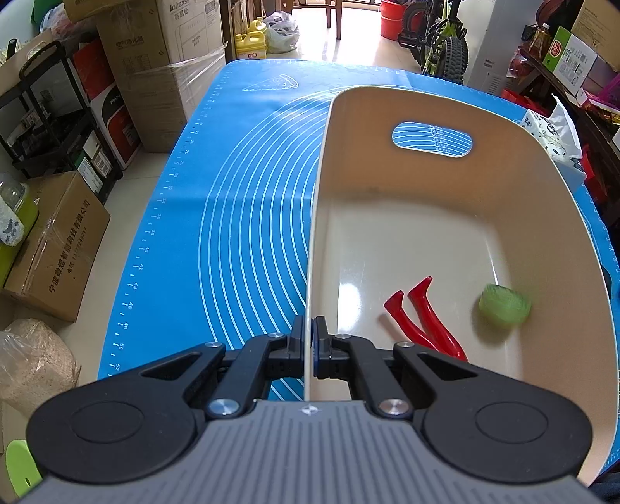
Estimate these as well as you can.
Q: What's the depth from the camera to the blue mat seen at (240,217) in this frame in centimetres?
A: 27.4 centimeters
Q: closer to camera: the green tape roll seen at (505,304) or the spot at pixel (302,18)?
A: The green tape roll seen at (505,304)
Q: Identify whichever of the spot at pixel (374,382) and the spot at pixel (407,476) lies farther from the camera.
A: The spot at pixel (374,382)
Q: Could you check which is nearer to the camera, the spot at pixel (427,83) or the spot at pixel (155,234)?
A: The spot at pixel (155,234)
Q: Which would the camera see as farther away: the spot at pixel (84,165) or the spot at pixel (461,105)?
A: The spot at pixel (84,165)
